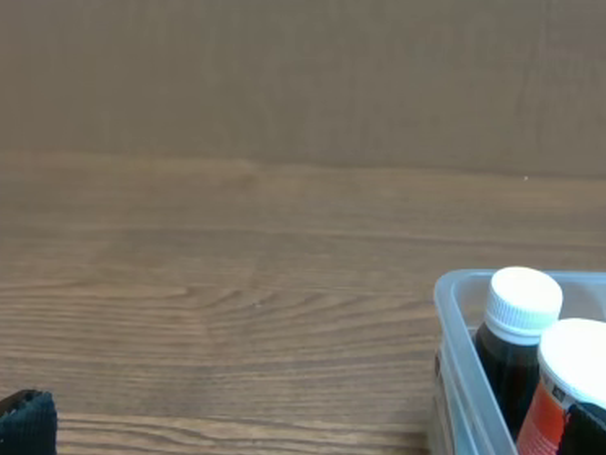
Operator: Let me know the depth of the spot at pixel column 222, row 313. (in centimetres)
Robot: 37.5 cm or so.
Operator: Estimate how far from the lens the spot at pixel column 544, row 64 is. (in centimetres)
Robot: Around 55.7 cm.
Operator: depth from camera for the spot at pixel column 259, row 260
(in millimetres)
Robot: Roughly 437 mm from the viewpoint.
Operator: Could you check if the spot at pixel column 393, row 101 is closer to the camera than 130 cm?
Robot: Yes
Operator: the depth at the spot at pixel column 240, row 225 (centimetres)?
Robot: Roughly 48.4 cm from the viewpoint.
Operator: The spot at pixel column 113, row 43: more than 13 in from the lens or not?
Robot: Yes
